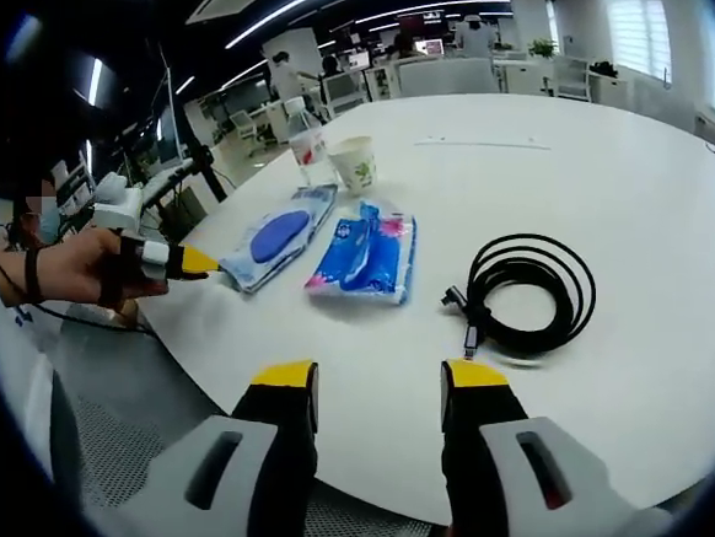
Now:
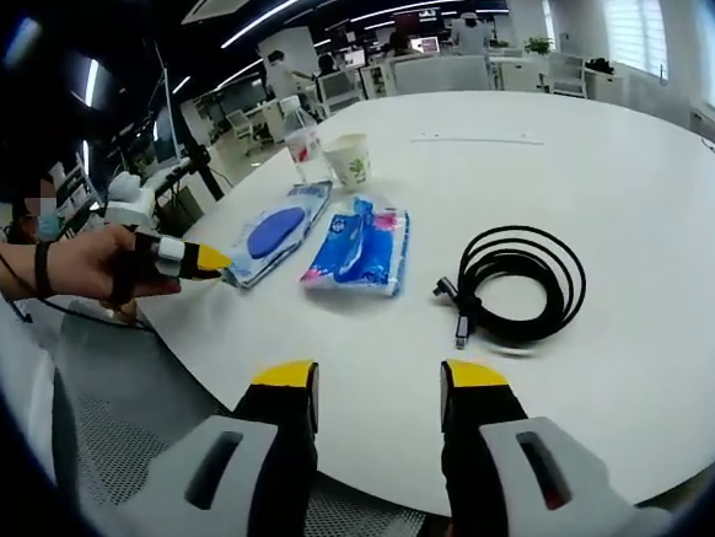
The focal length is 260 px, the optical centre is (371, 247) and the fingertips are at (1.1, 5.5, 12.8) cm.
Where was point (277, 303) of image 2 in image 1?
[281, 309]
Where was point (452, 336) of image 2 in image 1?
[461, 346]
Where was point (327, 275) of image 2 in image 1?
[332, 283]
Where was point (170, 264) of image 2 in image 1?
[155, 268]
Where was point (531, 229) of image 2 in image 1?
[541, 237]
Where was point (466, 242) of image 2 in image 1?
[476, 250]
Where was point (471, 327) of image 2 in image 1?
[480, 338]
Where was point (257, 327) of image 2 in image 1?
[261, 333]
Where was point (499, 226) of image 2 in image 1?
[509, 234]
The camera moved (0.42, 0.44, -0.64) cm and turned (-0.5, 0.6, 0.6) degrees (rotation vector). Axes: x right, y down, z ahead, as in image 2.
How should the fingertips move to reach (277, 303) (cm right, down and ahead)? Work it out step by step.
Match in image 1: (281, 309)
Lens distortion: small
Corrected for the turn = (281, 309) rotated by (0.5, -0.6, -0.6) degrees = (279, 308)
Disparity in y = 308 - 303 = 5 px, too small to triangulate
Depth by eye ≈ 27.6 cm
Right of the camera ≈ -10.7 cm
Down from the camera ≈ 6.3 cm
Offset = (right, down, depth) - fingertips = (-10.7, 6.3, 27.6) - (1.1, 5.5, 12.8) = (-11.8, 0.8, 14.8) cm
Between the fingers? no
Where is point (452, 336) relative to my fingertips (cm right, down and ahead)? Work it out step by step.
Match in image 1: (461, 346)
Lens distortion: small
Corrected for the turn = (461, 346) rotated by (0.5, -0.6, -0.6) degrees = (459, 342)
Disparity in x = 459 - 452 = 7 px, too small to triangulate
Depth by eye ≈ 19.8 cm
Right of the camera ≈ 6.6 cm
Down from the camera ≈ 7.3 cm
Offset = (right, down, depth) - fingertips = (6.6, 7.3, 19.8) - (1.1, 5.5, 12.8) = (5.5, 1.8, 7.0) cm
Between the fingers? no
